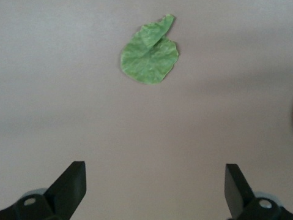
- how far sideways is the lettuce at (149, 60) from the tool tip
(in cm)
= left: 3.3
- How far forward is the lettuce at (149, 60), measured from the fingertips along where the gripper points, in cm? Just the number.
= 32.7
